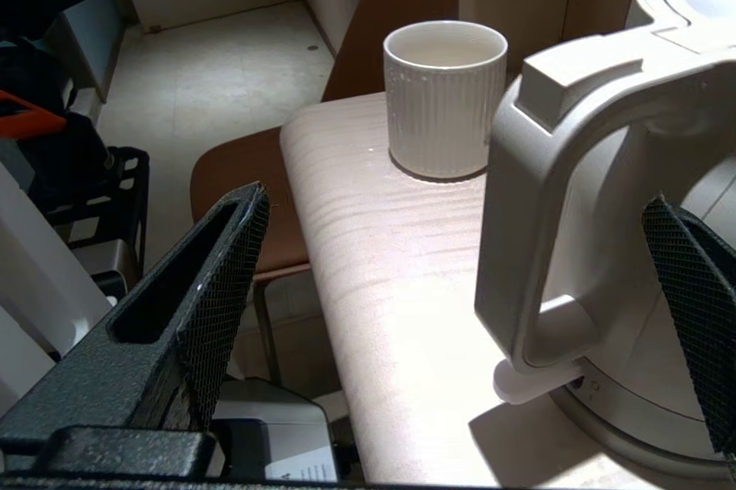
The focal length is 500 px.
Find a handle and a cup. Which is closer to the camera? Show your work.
Handle: at (527, 235), depth: about 15.2 cm
Cup: at (445, 98), depth: about 37.5 cm
Compare the depths: 15.2 < 37.5
Closer: handle
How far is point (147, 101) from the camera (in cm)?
248.6
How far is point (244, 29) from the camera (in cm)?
329.9
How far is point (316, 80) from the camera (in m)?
2.571
